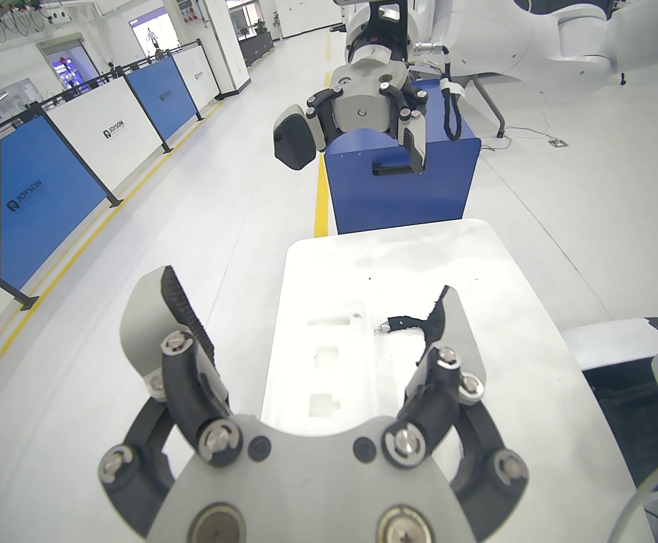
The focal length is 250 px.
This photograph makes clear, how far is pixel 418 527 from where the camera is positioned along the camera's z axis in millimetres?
45

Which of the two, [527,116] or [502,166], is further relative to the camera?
[527,116]

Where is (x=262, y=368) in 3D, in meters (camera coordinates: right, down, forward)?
(-0.253, 0.453, 1.201)

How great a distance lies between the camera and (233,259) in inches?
69.65

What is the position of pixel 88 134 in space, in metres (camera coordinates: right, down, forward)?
(-2.547, -1.592, 2.570)

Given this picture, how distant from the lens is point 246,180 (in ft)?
8.32

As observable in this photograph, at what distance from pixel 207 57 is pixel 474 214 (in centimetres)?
606.5

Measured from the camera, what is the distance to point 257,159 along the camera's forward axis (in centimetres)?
281.0

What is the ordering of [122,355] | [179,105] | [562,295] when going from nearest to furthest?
[562,295], [122,355], [179,105]

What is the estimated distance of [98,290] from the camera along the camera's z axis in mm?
1859

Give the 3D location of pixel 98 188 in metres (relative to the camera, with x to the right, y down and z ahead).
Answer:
(-2.491, -1.005, 2.708)

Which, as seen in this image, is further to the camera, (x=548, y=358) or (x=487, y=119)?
(x=487, y=119)

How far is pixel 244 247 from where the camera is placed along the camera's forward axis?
1836 mm

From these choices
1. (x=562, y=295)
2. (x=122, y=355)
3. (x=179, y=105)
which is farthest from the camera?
(x=179, y=105)

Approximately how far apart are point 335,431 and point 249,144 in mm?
3510

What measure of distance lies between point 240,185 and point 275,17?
20.917 feet

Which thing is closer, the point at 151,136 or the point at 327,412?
the point at 327,412

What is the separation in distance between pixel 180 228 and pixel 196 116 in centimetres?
393.8

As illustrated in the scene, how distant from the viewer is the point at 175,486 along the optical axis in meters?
0.05

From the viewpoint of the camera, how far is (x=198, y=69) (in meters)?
4.53

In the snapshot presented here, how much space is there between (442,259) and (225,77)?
6.43m

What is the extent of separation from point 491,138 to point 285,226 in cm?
204.4

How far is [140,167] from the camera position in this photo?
10.992ft
